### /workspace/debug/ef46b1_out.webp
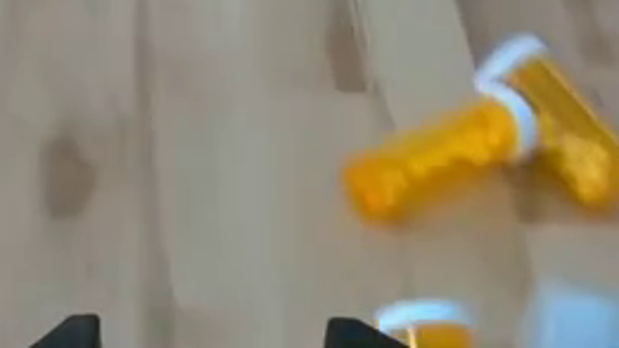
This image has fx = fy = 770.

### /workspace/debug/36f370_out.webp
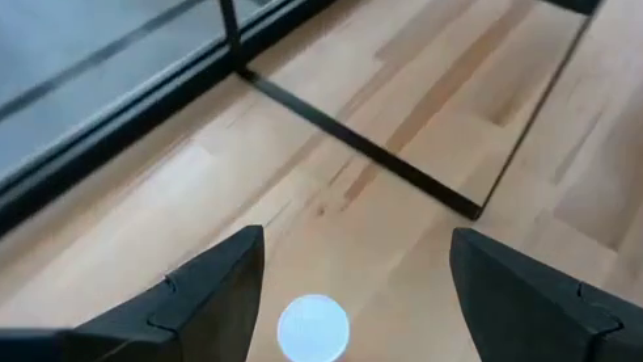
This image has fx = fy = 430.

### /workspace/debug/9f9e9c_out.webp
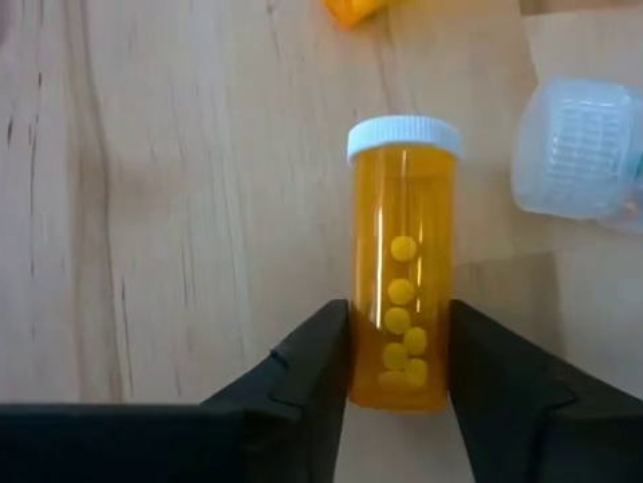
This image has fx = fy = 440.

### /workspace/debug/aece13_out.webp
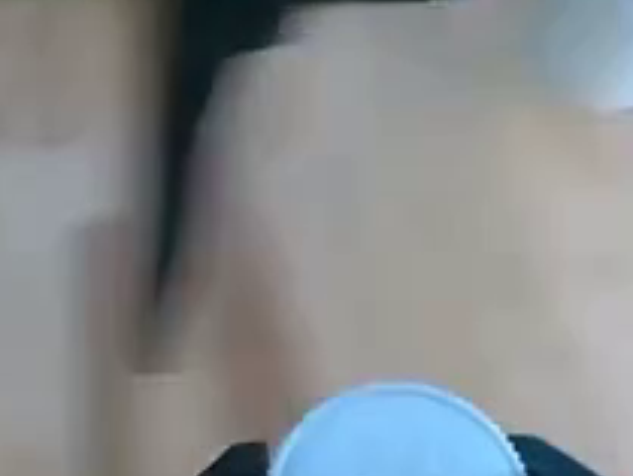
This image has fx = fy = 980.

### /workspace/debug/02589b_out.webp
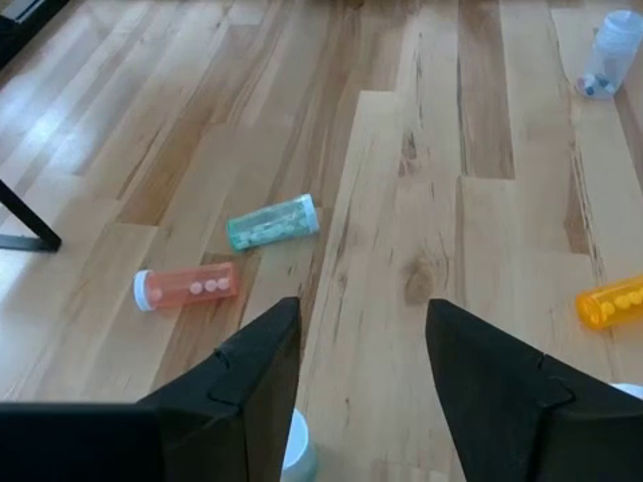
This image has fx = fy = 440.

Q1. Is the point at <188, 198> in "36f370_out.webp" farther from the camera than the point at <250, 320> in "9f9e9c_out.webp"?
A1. yes

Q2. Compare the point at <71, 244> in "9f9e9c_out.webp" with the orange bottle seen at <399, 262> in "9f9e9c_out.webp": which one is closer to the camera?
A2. the orange bottle seen at <399, 262> in "9f9e9c_out.webp"

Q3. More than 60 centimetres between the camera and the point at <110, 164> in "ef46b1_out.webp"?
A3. no

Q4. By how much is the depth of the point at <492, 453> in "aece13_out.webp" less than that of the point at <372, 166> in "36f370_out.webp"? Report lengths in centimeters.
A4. 17.4 centimetres

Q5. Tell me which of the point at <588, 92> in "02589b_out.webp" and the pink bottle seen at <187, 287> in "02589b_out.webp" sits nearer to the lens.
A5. the pink bottle seen at <187, 287> in "02589b_out.webp"

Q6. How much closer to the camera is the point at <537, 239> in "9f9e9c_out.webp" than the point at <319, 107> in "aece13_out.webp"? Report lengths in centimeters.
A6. 39.1 centimetres

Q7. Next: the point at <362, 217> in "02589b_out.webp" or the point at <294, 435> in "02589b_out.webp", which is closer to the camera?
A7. the point at <294, 435> in "02589b_out.webp"

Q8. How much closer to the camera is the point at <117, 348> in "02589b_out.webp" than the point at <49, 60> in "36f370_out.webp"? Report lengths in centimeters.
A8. 133.3 centimetres

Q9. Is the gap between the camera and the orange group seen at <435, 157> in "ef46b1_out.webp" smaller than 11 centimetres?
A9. no

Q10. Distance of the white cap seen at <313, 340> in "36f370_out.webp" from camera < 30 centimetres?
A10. yes

